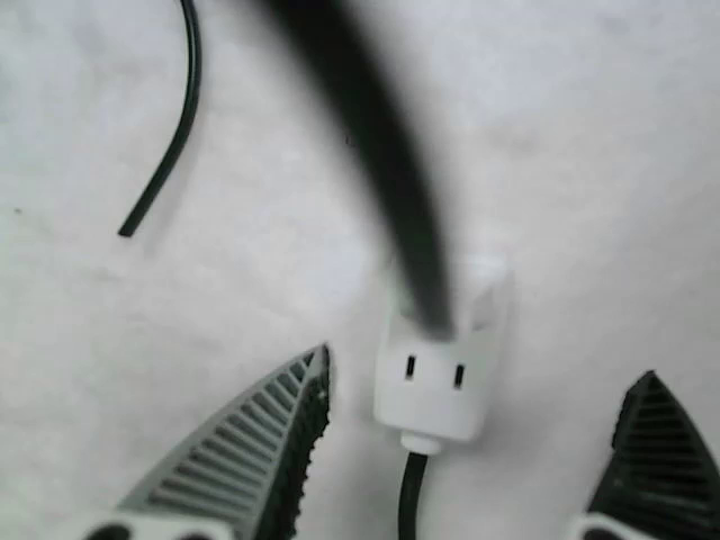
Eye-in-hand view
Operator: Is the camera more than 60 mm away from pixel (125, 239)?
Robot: Yes
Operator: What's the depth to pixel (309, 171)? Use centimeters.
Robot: 13.5 cm
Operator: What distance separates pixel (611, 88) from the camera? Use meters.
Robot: 0.124 m
